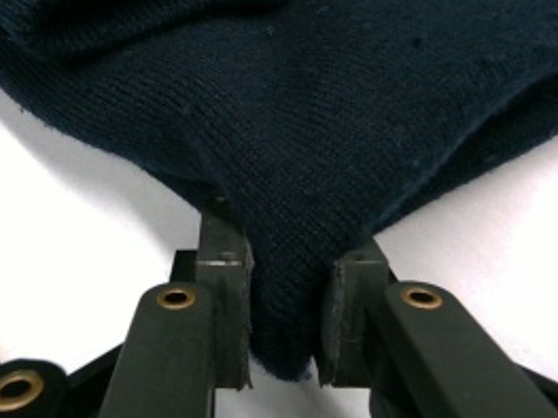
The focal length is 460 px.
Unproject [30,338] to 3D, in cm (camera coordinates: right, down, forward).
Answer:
(-6.9, 3.6, 12.2)

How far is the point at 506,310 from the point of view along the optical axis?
14.0cm

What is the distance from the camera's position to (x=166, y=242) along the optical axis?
4.87 inches

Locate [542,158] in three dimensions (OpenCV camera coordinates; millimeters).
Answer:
(83, -16, 154)

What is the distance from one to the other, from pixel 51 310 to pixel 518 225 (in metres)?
0.142

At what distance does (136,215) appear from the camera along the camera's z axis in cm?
13.0

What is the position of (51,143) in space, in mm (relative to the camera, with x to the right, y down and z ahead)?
(-74, -21, 143)

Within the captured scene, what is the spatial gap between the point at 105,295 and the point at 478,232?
113 mm

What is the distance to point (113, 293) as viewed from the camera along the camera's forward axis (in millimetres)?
129

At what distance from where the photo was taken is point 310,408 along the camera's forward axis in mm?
123

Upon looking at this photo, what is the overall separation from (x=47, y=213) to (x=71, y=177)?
13 mm

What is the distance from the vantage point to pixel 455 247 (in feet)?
0.479

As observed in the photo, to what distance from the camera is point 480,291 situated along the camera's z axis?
0.465 ft

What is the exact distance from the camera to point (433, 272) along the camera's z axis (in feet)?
0.466

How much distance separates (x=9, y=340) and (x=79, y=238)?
1.31 inches

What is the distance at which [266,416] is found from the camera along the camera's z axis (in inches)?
4.78

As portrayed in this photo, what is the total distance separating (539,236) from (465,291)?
0.103 feet
